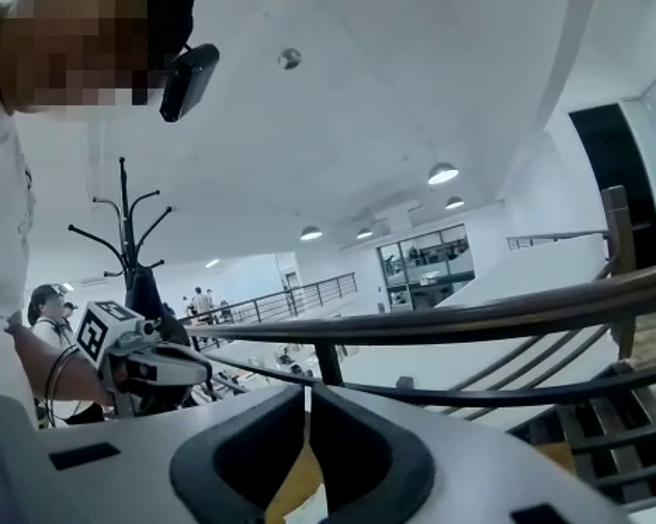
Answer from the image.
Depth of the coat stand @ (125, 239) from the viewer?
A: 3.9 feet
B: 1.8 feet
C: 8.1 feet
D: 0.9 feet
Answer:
B
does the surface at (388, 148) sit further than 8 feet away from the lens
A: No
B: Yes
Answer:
B
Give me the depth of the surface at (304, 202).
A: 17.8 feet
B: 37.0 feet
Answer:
A
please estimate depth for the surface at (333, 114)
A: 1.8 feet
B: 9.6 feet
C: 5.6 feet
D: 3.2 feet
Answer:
B
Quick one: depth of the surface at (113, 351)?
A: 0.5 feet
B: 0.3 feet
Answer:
A
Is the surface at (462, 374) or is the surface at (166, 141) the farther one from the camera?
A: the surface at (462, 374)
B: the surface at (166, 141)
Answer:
B
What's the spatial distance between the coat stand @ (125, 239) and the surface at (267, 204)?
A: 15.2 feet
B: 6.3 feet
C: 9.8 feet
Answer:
A
